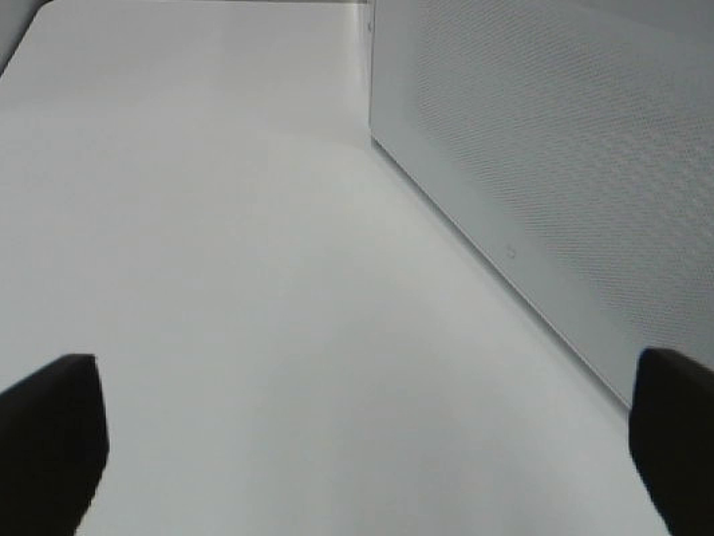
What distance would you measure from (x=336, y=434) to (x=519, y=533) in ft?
0.35

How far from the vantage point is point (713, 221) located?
0.918 ft

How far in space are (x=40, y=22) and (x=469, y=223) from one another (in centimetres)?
47.7

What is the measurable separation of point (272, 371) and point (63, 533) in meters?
0.30

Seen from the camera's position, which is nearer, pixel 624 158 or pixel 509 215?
pixel 624 158

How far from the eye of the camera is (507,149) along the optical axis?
383 millimetres

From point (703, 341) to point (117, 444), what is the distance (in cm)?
30.9

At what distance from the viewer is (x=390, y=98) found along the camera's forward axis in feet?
1.57

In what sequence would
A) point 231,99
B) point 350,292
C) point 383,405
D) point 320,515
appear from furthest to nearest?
1. point 231,99
2. point 350,292
3. point 383,405
4. point 320,515

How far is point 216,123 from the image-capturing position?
548 millimetres

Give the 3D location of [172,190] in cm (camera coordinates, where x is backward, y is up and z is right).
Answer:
(-50.0, 5.8, -13.9)

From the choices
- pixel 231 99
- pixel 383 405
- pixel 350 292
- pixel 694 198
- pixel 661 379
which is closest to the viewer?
pixel 661 379

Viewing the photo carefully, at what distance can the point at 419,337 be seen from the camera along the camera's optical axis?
0.42 m

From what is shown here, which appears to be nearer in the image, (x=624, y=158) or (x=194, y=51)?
(x=624, y=158)

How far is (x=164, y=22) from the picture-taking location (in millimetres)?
642

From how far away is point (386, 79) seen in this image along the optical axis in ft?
1.55

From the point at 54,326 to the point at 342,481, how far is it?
0.683ft

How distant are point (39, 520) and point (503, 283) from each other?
0.37m

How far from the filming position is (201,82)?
0.58 m

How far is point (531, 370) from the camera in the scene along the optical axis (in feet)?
1.32

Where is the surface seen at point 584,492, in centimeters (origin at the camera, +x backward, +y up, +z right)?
(-35.8, -11.8, 12.1)

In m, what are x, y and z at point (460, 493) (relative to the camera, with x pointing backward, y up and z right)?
(-0.358, -0.119, 0.055)

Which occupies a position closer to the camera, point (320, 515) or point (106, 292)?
point (320, 515)
